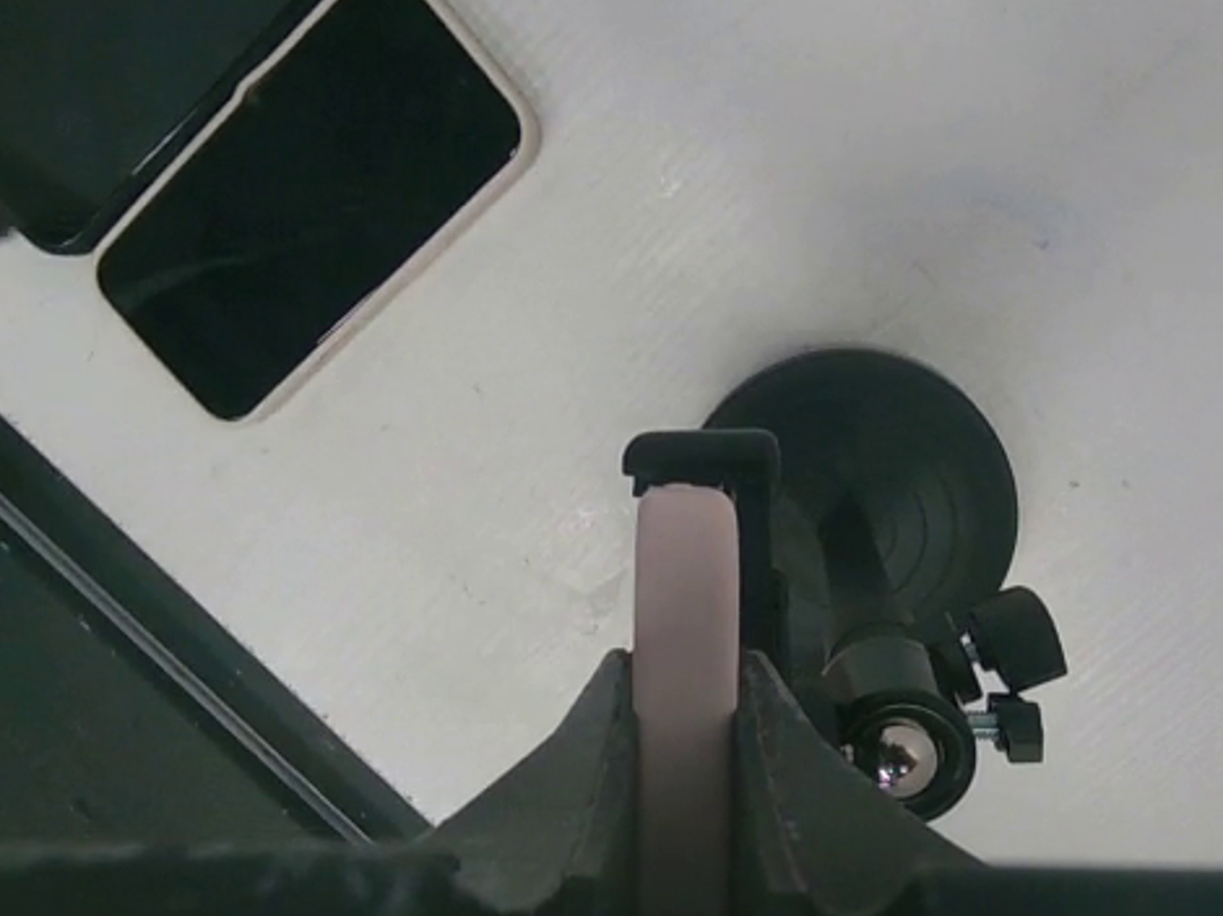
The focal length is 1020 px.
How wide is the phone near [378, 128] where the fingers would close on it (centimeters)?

Close to 7.4 cm.

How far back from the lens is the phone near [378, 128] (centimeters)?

It's roughly 31.3 cm from the lens.

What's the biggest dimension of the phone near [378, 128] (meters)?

Around 0.147 m long.

